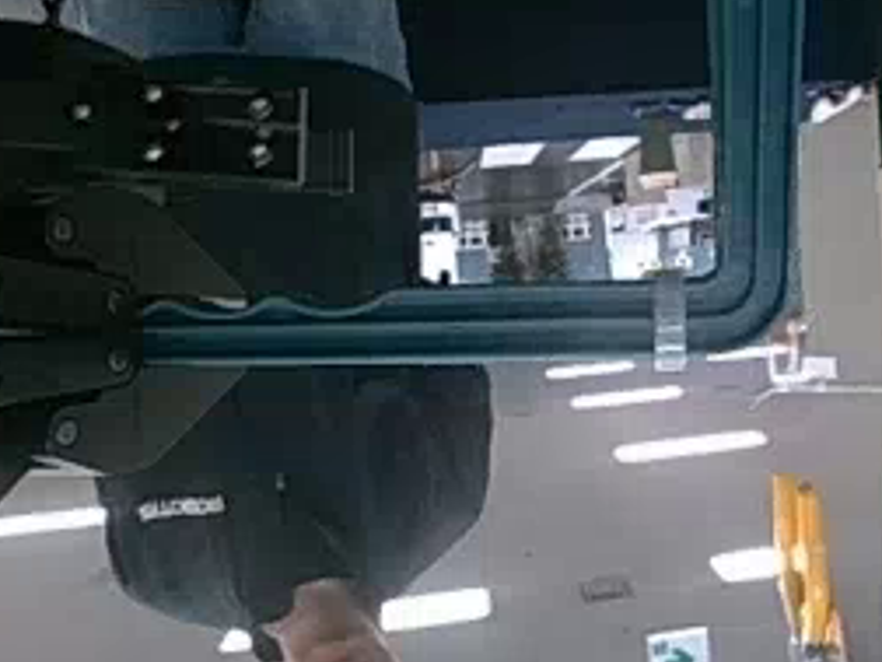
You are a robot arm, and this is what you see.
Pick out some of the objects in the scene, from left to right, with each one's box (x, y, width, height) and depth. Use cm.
- ceiling light: [382, 588, 112, 46], 360.8 cm
- ceiling light: [570, 385, 112, 25], 417.8 cm
- ceiling light: [612, 431, 158, 35], 400.5 cm
- ceiling light: [710, 546, 70, 35], 368.4 cm
- yellow handled tool: [774, 476, 62, 168], 44.0 cm

